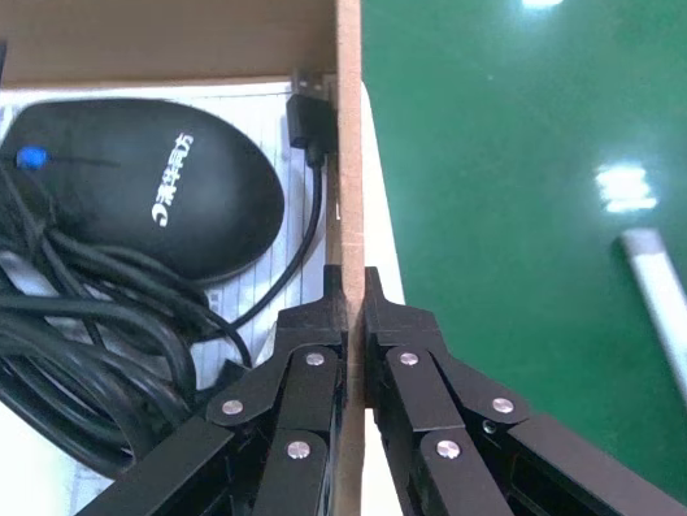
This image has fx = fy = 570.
how far away is the point at (182, 200) from the camera in this shot
Report lengths in centimetres. Reply in plain English.

It's about 20.7 cm away.

Find how much deeper the point at (156, 122) is than the point at (465, 462) in this image. Report lengths in centimetres. Reply in plain English.

Around 13.1 cm, I think.

What is the depth value of the point at (257, 113) (centimetres)? Reply in plain English.

24.6 cm or so.

For the point at (213, 277) and the point at (12, 373), whose distance to the camera is larger? Reply in plain English.

That's the point at (213, 277).

Give the depth of the point at (85, 286) relative to the camera. Report lengths in centimetres. Reply in plain English.

The camera is 19.6 cm from the point at (85, 286).

dist the point at (213, 277) to the point at (156, 122) (centimetres)? Reply in plain English.

Around 6.4 cm, point to point.

Measure how far the point at (85, 286) and the point at (465, 462) are from each other. Report lengths in centimetres. Reply in plain English.

Straight line: 15.8 cm.

